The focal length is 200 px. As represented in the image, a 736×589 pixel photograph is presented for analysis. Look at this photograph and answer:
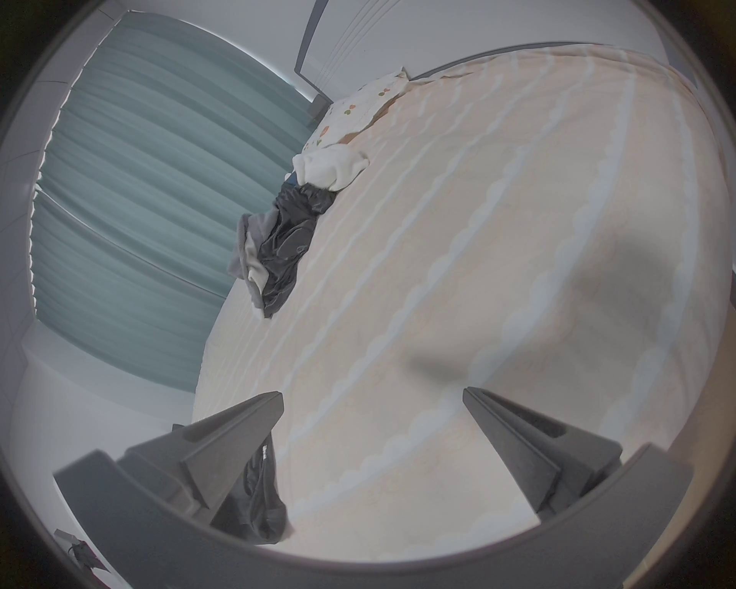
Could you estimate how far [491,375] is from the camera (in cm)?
10.0

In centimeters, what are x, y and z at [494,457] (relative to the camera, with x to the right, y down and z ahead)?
(7.0, 8.9, 7.9)

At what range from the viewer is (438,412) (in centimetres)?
11.2

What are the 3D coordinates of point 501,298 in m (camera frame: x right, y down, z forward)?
(0.086, 0.002, 0.114)

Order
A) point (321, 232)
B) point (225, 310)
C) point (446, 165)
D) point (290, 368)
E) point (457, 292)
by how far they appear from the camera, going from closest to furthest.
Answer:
point (457, 292) < point (446, 165) < point (290, 368) < point (321, 232) < point (225, 310)

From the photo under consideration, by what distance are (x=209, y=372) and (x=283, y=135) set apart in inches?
62.39

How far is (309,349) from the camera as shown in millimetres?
245

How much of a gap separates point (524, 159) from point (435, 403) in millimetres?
218

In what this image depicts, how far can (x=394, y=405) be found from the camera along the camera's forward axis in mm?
136

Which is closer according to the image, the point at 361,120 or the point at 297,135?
the point at 361,120

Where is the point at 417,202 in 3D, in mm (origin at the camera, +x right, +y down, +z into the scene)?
(57, -106, 212)

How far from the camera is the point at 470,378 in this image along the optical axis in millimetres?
109

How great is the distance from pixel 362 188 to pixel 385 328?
0.274m

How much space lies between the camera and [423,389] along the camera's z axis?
0.417ft

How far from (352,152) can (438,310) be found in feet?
1.287

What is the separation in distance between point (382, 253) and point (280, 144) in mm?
1549

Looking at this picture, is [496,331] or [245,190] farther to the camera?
[245,190]

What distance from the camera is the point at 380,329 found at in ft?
0.580

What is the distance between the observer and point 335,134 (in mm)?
509

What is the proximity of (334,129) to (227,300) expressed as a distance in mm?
1248

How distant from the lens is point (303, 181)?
15.15 inches

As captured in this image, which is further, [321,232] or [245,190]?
[245,190]

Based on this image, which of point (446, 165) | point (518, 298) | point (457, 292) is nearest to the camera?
point (518, 298)
